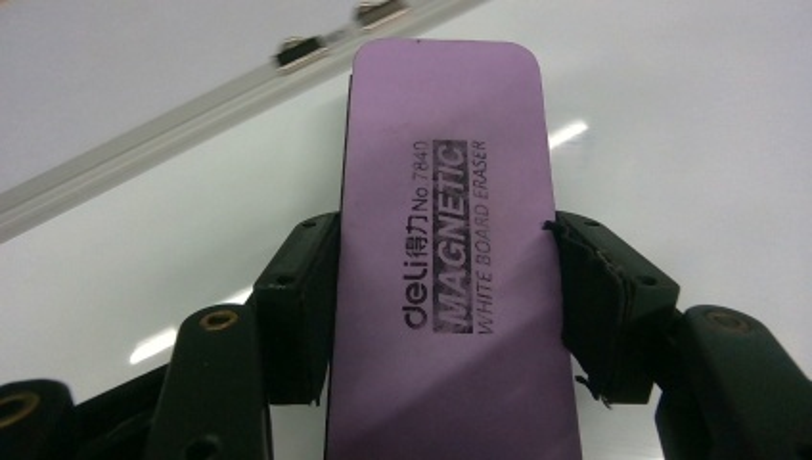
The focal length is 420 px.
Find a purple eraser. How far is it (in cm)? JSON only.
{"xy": [452, 372], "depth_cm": 7.9}
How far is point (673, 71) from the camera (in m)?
0.141
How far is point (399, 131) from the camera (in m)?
0.096
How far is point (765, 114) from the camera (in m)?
0.134
